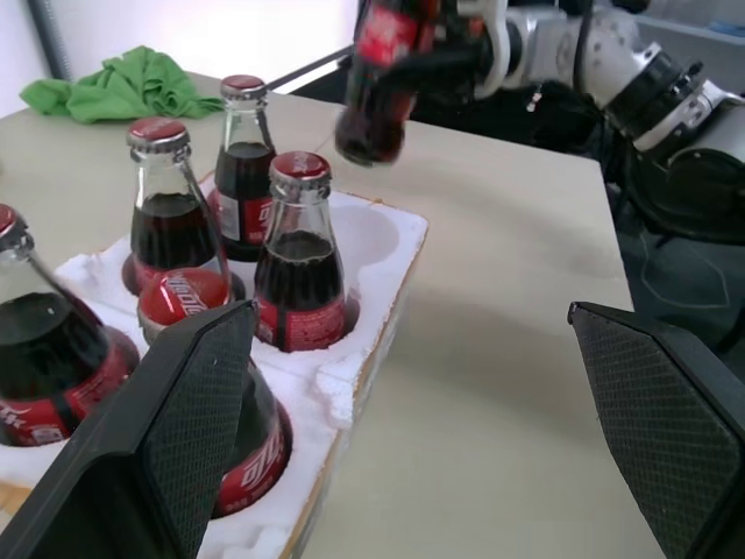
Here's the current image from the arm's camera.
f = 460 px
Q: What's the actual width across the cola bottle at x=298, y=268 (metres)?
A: 0.039 m.
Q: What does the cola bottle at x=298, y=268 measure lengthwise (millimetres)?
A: 103 mm.
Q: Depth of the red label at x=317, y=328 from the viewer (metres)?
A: 0.247 m.
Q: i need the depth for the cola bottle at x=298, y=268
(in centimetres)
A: 23.0 cm.
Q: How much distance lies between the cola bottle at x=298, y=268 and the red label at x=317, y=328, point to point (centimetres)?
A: 3.7 cm.
